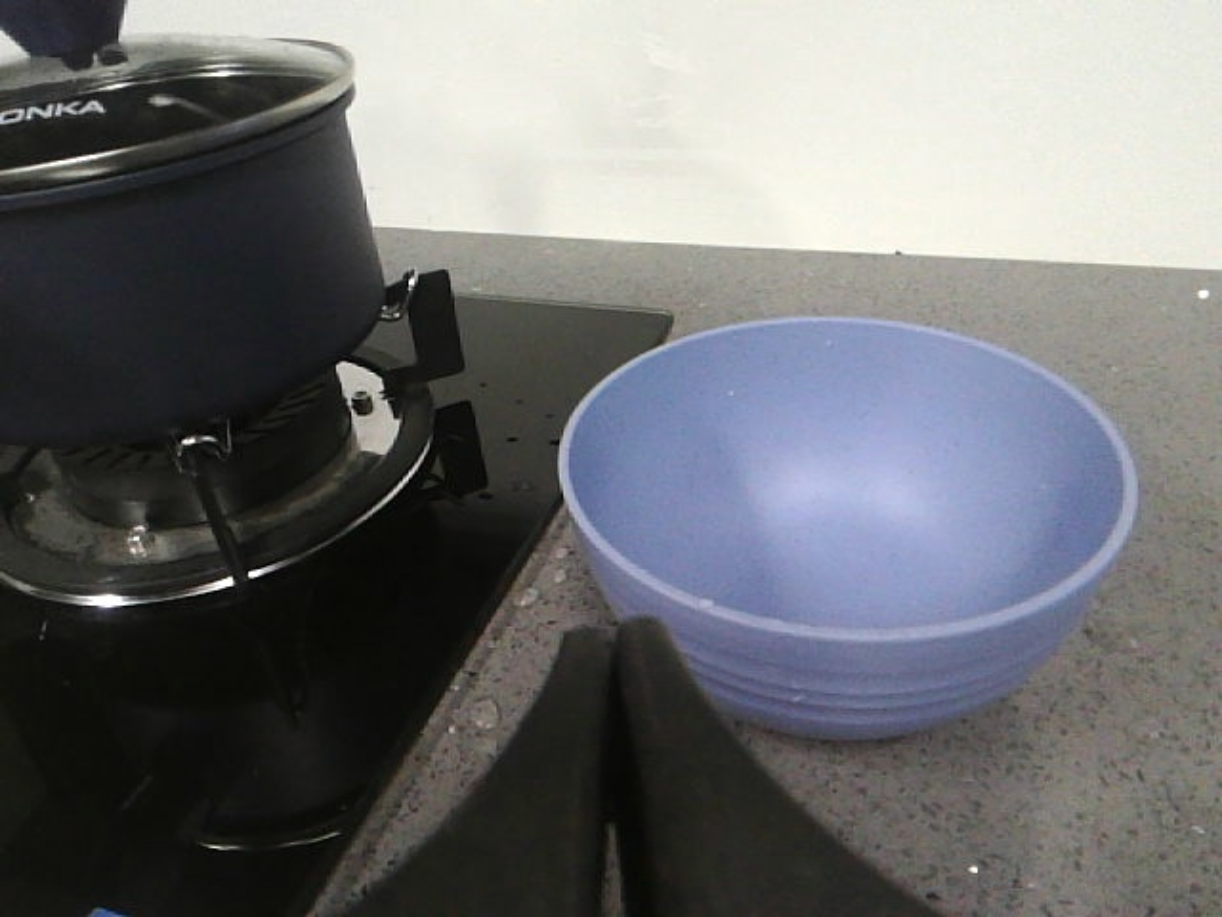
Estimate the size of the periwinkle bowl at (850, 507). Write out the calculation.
Actual span ≈ 12.9 cm
Edges: (575, 529), (1133, 529)
Span in pixels = 1133 - 575 = 558 px
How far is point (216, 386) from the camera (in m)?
0.29
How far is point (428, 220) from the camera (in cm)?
63.4
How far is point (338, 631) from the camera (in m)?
0.30
